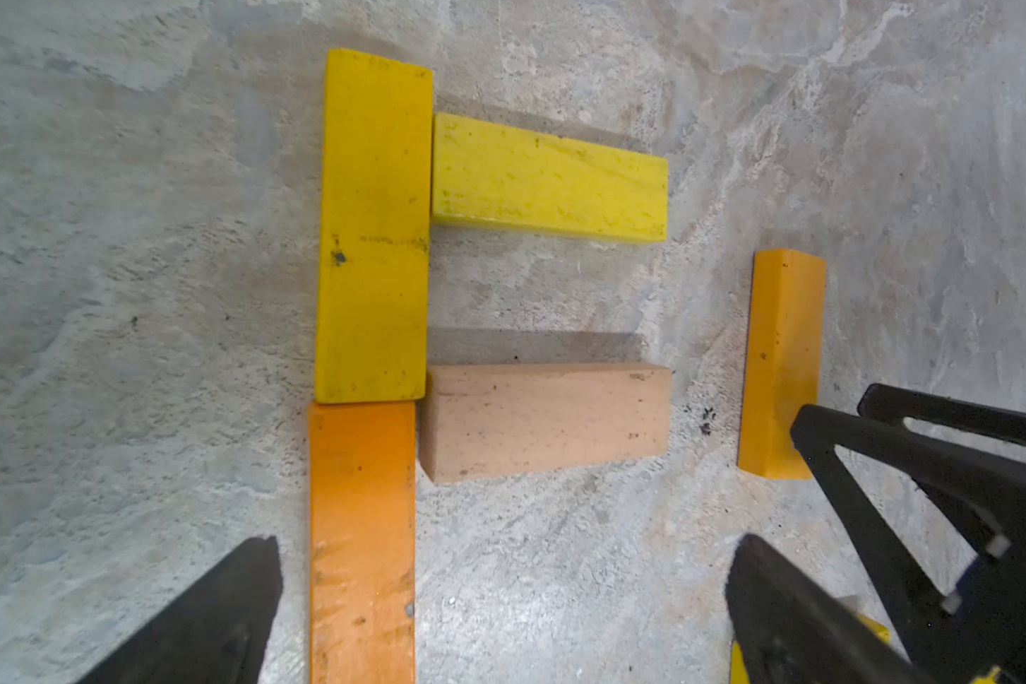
<question>width of the lighter yellow bar located at (549, 179)?</question>
<answer>29 mm</answer>
<question>Give an estimate of the distance between the orange bar located at (362, 543) and the tan bar located at (546, 422).</question>
<answer>60 mm</answer>
<question>How far is the lighter yellow bar located at (549, 179) from where the picture was taken?</question>
<answer>150 mm</answer>
